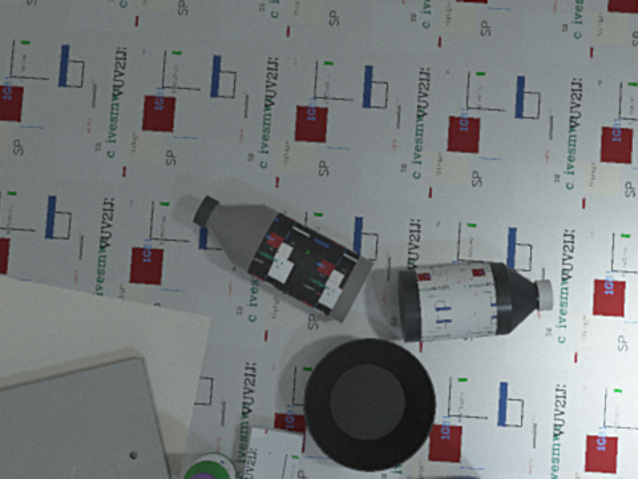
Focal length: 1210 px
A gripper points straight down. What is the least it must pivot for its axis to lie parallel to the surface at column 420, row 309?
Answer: Approximately 82 deg.
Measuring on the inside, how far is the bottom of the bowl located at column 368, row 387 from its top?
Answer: Approximately 5cm.
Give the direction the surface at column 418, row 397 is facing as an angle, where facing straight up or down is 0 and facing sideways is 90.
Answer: Approximately 63 deg.
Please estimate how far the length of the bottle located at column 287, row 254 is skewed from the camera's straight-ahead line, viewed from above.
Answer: Approximately 66 deg.
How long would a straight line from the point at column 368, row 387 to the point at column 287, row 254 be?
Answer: Approximately 16cm.
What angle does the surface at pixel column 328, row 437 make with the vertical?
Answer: Approximately 27 deg.
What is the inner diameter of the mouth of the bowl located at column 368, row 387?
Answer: Approximately 12cm.
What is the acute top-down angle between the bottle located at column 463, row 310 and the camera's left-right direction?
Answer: Approximately 5 deg.
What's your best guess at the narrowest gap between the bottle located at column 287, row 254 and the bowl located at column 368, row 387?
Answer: Approximately 2cm.
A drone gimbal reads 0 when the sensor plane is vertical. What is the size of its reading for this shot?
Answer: Approximately 85 deg.
